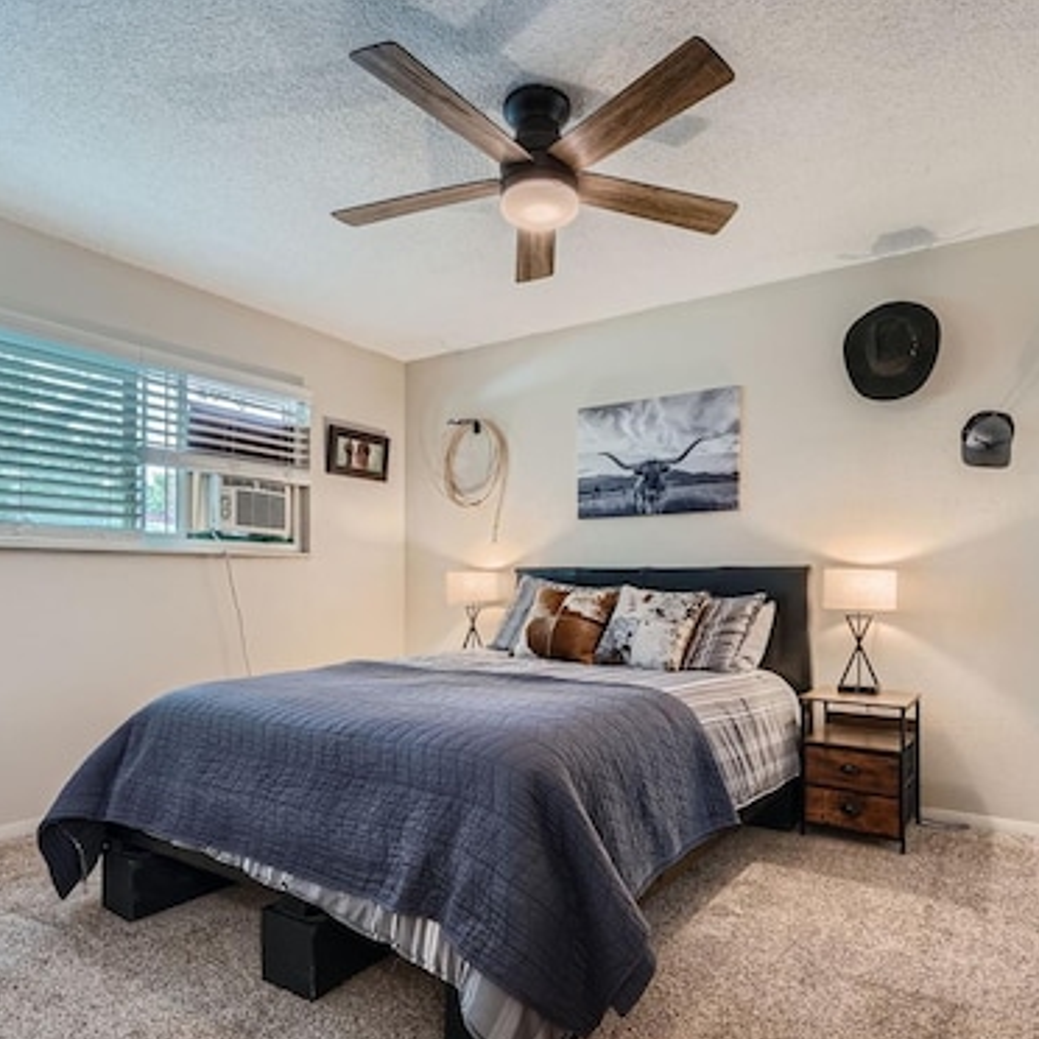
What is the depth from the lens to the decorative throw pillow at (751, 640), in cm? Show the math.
Edge pixels: (769, 600), (745, 671)
Physical size parallel to the image plane: about 33.8 cm
Size in pixels = sqrt((769 - 745)^2 + (671 - 600)^2) = 75 px
Focal length: about 750 px
Depth = focal length * physical size / size in pixels = 750 * 33.8 / 75 = 338.0 cm
